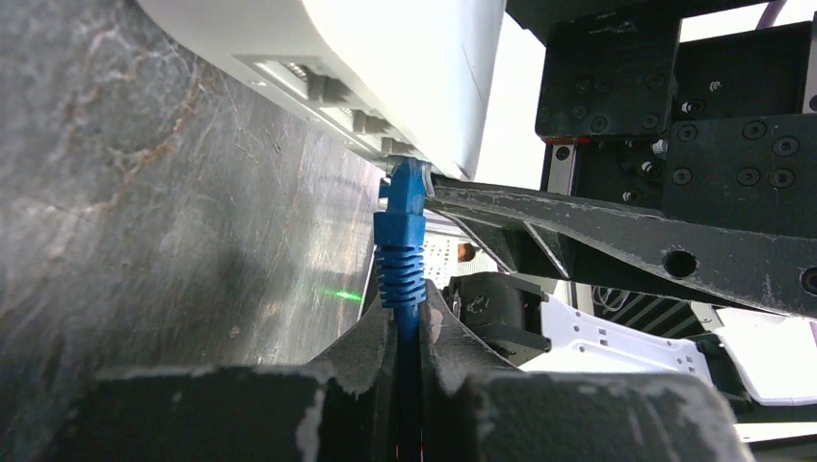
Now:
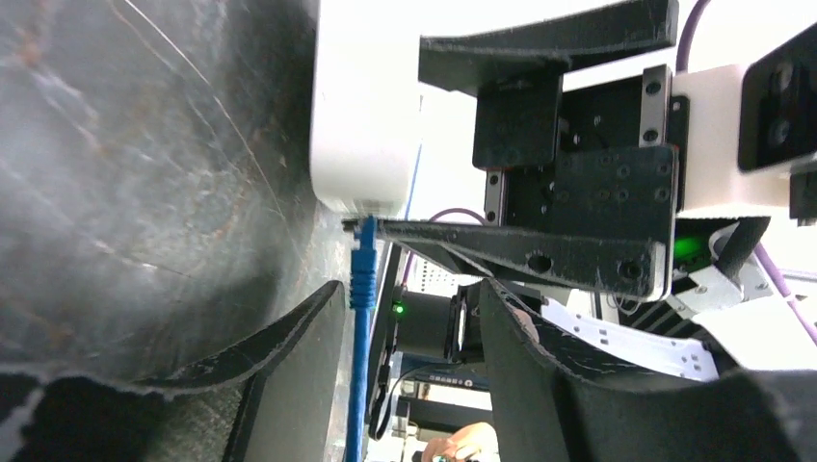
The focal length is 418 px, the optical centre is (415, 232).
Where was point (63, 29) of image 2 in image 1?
out of view
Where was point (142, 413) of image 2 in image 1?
on the gripper
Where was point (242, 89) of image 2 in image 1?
out of view
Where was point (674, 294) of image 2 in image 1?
hidden
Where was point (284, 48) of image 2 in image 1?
out of view
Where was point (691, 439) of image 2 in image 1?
on the gripper
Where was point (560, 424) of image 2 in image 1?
on the gripper
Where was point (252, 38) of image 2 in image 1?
out of view
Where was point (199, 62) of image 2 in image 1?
out of view
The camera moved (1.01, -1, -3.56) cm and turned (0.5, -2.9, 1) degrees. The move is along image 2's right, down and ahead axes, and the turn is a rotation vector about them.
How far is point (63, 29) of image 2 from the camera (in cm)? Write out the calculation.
Match in image 1: out of view, so can't triangulate
Depth by eye ≈ 5.2 cm
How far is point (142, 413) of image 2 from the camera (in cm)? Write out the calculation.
Match in image 1: it moves with the camera, so can't triangulate
Depth by eye ≈ 4.2 cm
